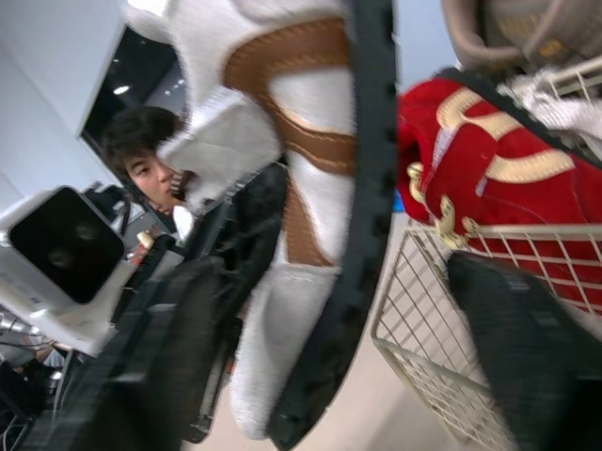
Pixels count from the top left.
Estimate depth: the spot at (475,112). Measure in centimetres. 17.3
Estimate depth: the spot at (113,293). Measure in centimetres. 16.1
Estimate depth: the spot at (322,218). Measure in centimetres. 9.4
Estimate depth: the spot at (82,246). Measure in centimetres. 15.5
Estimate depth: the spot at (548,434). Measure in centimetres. 6.4
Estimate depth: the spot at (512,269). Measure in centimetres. 8.3
